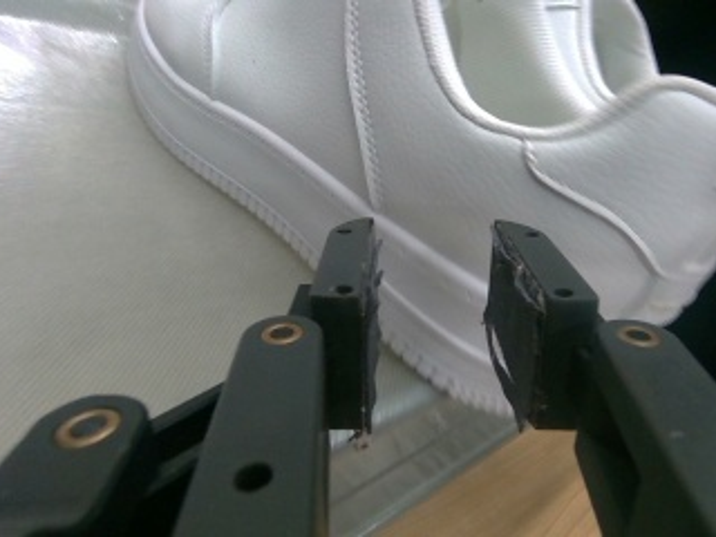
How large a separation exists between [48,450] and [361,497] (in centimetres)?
29.0

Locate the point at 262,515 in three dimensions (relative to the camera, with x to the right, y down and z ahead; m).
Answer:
(-0.009, 0.024, 0.048)

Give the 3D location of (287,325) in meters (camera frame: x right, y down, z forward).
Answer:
(-0.011, 0.009, 0.080)

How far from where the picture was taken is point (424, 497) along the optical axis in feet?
1.084

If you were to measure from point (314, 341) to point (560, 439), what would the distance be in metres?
0.407

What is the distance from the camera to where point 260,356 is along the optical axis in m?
0.073

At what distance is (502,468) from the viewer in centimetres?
36.9

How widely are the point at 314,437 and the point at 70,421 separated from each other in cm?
3.1

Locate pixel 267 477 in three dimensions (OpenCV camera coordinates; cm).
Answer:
(-1.0, 2.3, 5.4)

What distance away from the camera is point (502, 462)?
374 millimetres

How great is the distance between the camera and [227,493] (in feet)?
0.165

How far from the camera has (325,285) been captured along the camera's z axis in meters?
0.087

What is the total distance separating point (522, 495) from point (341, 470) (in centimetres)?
14.4

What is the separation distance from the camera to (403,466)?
34.2cm

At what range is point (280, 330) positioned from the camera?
0.261 ft

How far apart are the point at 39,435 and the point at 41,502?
0.011 m

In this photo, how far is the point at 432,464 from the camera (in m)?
0.349

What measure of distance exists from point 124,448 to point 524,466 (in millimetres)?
384
